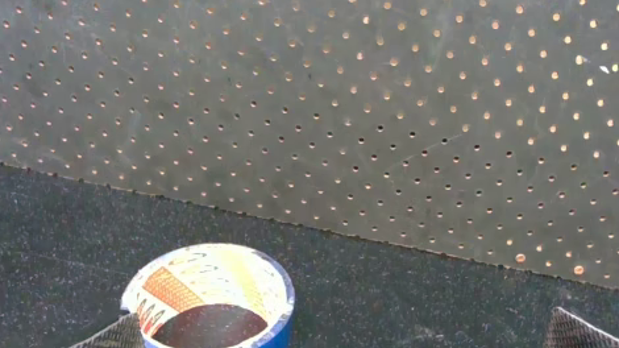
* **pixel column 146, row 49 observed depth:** 0.351 metres
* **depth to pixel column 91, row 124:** 0.388 metres
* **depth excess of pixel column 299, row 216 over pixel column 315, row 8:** 0.071 metres
